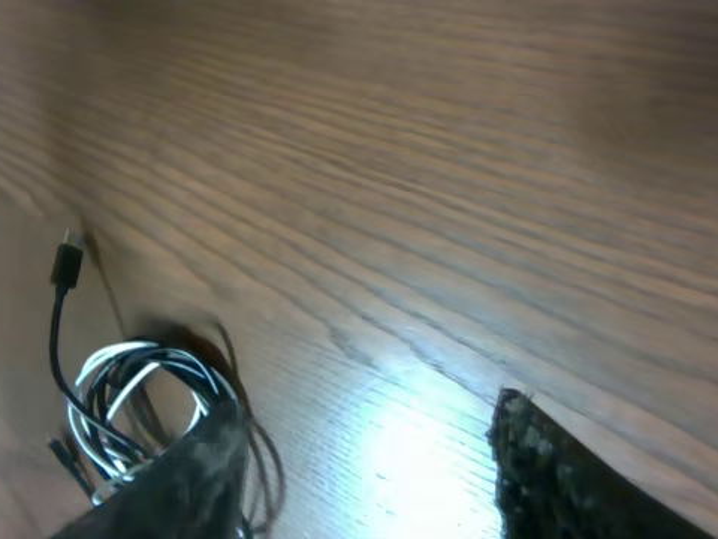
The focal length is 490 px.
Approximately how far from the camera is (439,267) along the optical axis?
224 mm

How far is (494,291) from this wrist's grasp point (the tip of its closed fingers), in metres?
0.14

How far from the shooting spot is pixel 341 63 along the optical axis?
0.24 metres

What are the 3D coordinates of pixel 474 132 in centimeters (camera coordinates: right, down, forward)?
(5.1, -6.0, 21.2)

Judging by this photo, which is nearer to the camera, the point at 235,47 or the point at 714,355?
the point at 714,355

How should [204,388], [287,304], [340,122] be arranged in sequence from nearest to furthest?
[340,122] → [287,304] → [204,388]

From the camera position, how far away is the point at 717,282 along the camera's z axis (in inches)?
7.04

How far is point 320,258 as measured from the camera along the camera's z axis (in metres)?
0.25

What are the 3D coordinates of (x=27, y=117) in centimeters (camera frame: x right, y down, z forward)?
(-23.8, -10.9, 34.4)

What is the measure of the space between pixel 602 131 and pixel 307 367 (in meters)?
0.18

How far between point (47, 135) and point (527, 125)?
1.052 feet

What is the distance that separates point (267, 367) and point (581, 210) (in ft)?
0.59

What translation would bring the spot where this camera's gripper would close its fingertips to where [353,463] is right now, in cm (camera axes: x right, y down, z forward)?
(-0.2, 6.6, 15.8)

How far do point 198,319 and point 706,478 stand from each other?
0.26 m

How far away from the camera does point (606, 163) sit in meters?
0.19

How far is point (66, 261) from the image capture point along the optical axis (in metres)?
0.33

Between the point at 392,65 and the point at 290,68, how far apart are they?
0.06 meters

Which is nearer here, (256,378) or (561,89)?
(561,89)

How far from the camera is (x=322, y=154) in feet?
0.80

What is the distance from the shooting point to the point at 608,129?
0.19 m

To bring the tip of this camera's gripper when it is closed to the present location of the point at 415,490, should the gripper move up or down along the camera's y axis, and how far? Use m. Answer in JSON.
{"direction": "down", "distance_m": 0.074}

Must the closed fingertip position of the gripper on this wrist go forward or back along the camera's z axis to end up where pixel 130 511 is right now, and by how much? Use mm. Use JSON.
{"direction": "back", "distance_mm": 38}

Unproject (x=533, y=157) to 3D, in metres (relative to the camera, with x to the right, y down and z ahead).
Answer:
(0.073, -0.047, 0.202)

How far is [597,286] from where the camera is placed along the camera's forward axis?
0.644ft

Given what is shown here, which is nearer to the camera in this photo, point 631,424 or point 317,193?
point 631,424

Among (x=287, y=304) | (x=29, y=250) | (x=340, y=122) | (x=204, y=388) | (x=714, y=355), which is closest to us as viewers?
(x=714, y=355)

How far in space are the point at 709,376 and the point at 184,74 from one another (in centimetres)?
29.5
